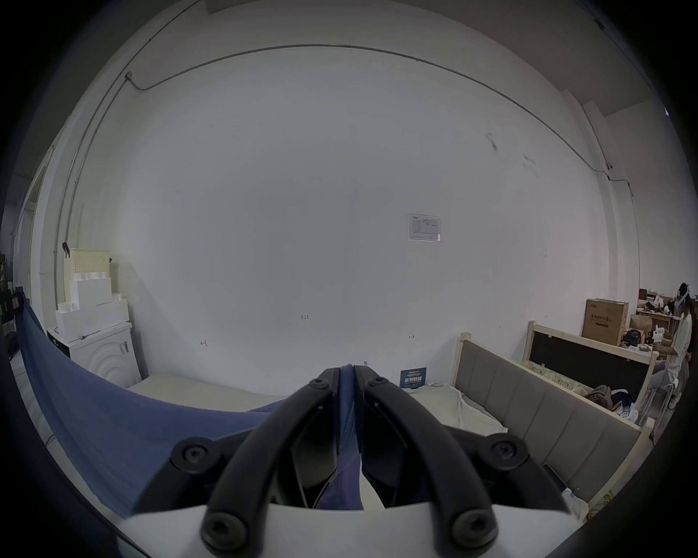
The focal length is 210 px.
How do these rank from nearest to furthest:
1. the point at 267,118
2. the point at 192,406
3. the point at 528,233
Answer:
the point at 192,406
the point at 267,118
the point at 528,233

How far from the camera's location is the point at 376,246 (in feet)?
3.663

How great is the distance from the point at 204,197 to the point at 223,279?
0.516m

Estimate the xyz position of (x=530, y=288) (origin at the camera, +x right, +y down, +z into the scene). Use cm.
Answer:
(145.9, 7.7, 125.2)

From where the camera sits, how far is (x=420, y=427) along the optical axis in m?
0.054

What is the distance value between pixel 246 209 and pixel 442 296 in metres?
1.244

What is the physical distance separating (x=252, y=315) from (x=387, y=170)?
1.135 metres

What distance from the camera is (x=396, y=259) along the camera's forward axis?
1132 mm

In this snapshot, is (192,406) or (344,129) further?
(344,129)

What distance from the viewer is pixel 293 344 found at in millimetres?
1079

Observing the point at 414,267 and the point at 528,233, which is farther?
the point at 528,233

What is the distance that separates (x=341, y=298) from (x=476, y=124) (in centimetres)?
176.5

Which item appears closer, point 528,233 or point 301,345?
point 301,345

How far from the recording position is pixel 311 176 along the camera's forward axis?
1.058 m

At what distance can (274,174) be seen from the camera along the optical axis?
1.028 m

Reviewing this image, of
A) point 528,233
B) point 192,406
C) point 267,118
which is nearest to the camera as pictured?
point 192,406

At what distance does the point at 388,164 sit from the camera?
3.634ft

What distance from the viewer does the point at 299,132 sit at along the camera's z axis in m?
1.031

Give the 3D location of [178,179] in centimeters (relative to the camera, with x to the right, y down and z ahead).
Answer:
(-111.7, -65.5, 94.0)

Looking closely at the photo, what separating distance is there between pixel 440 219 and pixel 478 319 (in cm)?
71.3

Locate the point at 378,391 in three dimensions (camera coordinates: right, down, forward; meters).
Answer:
(0.012, 0.047, 0.078)

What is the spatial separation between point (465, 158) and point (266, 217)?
1397 mm

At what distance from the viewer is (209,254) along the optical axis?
3.286 ft
